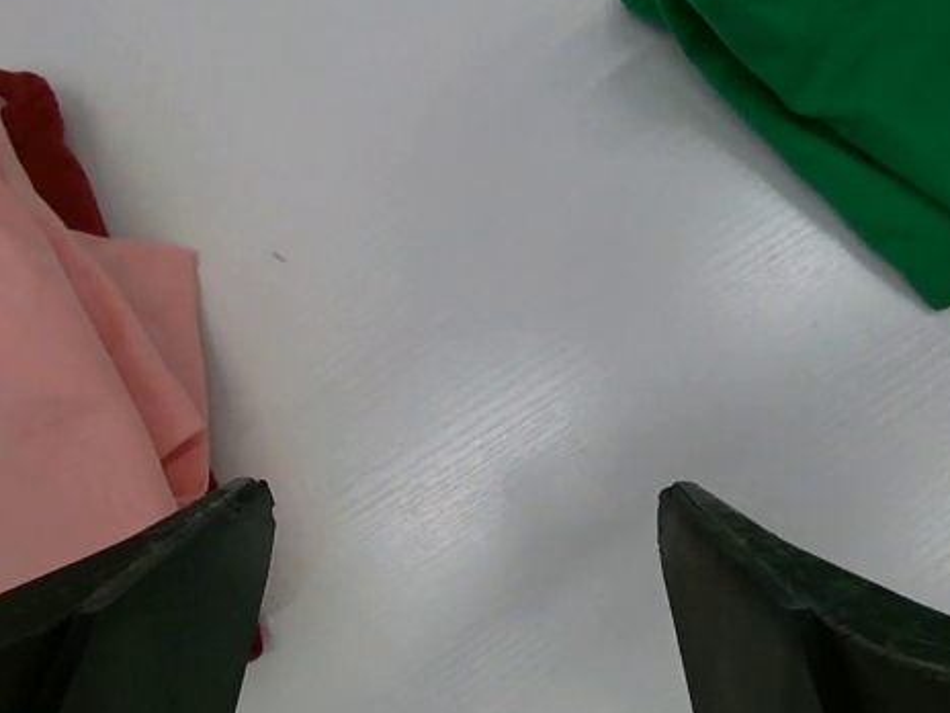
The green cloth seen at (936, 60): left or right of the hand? right
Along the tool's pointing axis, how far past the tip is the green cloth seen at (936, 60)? 184 mm
